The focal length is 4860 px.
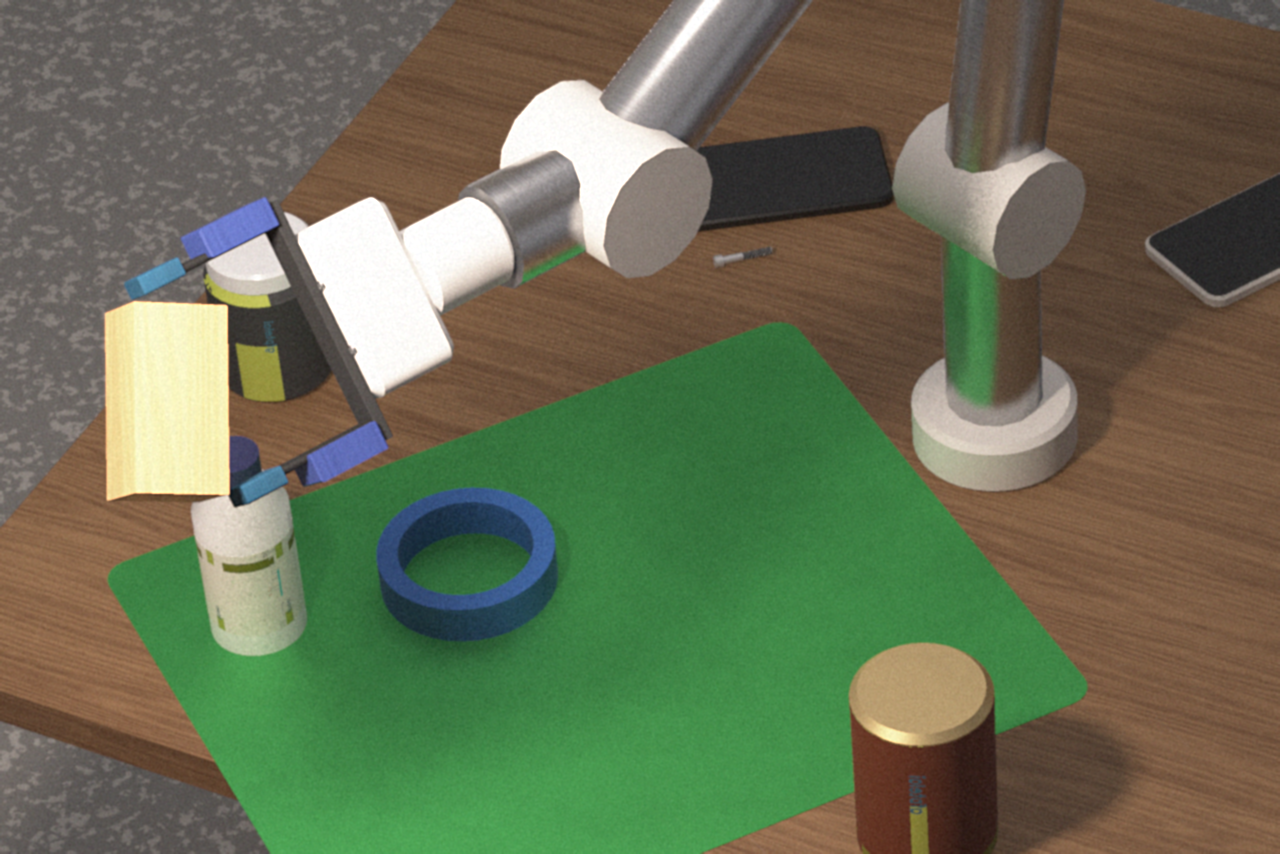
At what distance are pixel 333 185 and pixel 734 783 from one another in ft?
1.909

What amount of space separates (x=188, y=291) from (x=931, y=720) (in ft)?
5.074

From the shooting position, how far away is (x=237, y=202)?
156.52 inches

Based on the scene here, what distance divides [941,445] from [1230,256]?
0.830 ft

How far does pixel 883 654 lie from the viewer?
2.494 metres

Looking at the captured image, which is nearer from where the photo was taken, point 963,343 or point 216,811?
point 963,343

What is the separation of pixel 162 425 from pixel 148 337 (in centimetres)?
4.1

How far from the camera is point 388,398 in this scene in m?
2.840

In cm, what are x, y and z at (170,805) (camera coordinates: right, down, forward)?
(-33.4, 27.0, 346.3)

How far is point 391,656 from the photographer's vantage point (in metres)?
2.676

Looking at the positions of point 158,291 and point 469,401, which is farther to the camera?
point 158,291

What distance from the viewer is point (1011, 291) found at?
8.761 ft

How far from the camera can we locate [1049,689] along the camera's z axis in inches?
103.23

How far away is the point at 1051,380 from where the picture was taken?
275.9 cm

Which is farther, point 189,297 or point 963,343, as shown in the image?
point 189,297

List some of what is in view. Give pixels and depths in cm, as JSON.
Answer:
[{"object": "can", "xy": [924, 752], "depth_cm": 245.2}]

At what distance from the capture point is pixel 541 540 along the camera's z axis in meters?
2.703

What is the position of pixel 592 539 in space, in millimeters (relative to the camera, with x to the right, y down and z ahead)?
(-27, 63, 2736)
